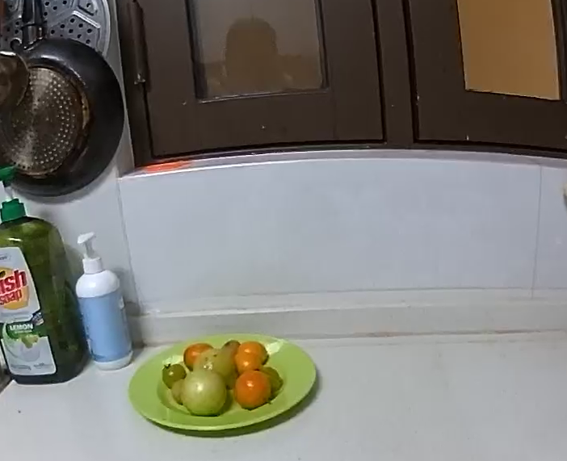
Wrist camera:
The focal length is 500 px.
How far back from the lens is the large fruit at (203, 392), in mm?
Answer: 484 mm.
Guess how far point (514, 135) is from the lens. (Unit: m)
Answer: 0.693 m.
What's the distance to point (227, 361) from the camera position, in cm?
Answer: 54.2 cm.
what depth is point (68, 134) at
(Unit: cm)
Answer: 60.1 cm.
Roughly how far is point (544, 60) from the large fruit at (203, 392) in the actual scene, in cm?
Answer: 69.2 cm.
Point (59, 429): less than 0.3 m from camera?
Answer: No.
